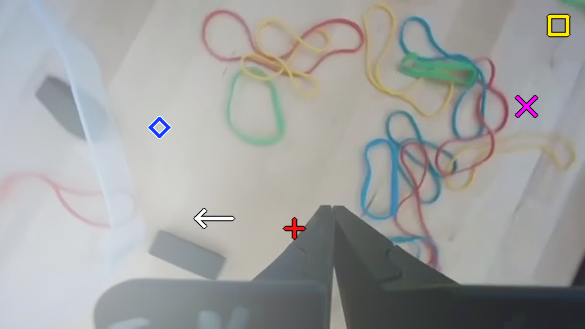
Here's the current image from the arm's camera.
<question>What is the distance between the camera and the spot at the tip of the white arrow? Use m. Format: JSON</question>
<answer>{"estimate_m": 0.24}</answer>
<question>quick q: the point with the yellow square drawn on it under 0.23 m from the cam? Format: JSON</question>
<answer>{"estimate": false}</answer>
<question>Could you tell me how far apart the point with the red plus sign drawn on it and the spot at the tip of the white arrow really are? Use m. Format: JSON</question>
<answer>{"estimate_m": 0.08}</answer>
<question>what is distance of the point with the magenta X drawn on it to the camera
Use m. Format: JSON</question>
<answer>{"estimate_m": 0.29}</answer>
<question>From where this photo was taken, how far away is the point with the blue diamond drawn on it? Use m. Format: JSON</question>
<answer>{"estimate_m": 0.24}</answer>
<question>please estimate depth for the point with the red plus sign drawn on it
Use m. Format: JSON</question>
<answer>{"estimate_m": 0.26}</answer>
